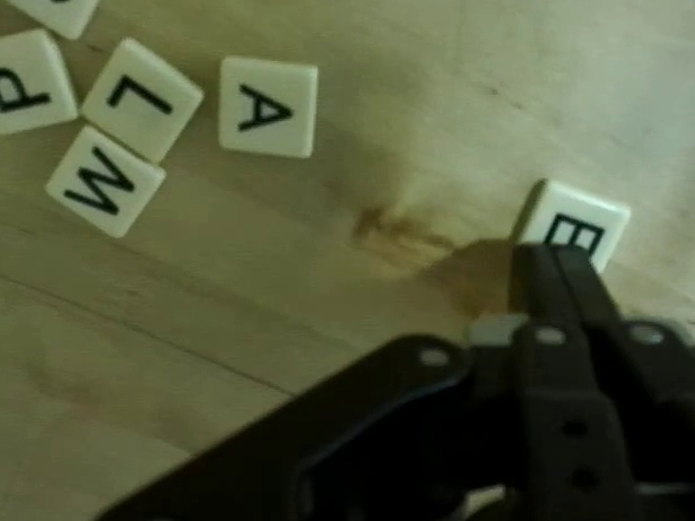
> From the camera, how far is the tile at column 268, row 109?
164mm
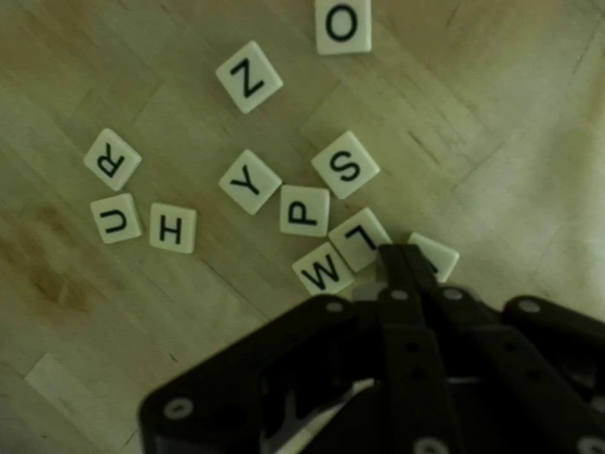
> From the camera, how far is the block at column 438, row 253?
170mm
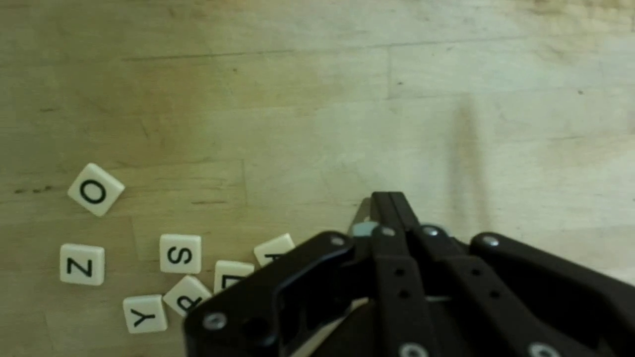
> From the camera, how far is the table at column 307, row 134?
167mm
